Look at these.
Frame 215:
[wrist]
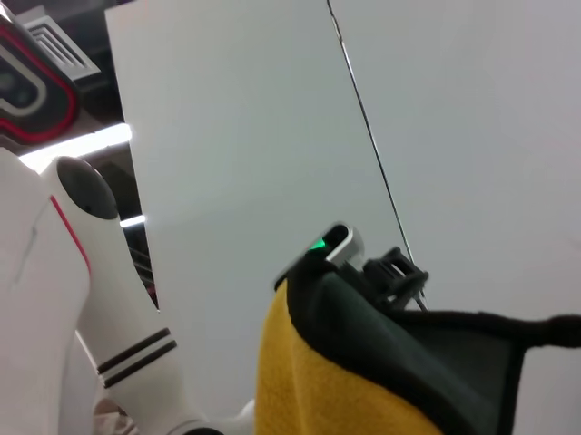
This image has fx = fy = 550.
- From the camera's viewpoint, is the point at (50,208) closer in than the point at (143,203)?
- Yes.
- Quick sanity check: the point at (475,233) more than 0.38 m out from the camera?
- Yes.
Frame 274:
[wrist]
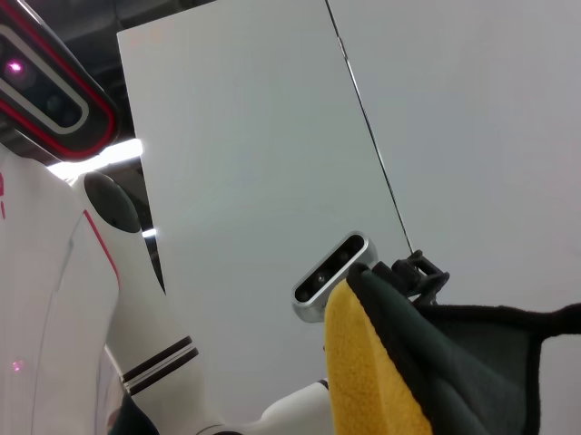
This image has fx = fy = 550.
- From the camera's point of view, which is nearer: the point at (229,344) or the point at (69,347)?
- The point at (69,347).
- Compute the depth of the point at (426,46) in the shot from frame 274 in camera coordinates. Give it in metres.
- About 0.934 m.
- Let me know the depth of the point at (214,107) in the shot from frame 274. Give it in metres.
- About 0.973 m.
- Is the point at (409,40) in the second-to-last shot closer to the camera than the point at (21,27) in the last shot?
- No.
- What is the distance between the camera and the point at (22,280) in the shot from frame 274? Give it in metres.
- About 0.299 m.
